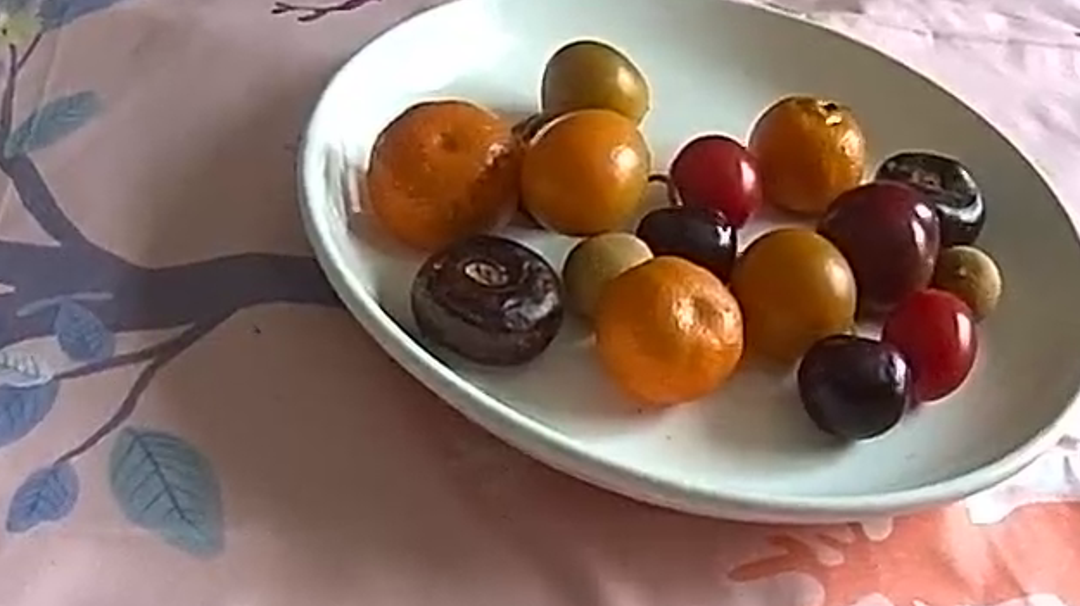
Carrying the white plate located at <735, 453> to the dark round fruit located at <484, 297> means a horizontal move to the left in the frame.
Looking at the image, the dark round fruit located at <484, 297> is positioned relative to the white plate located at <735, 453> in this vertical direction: up.
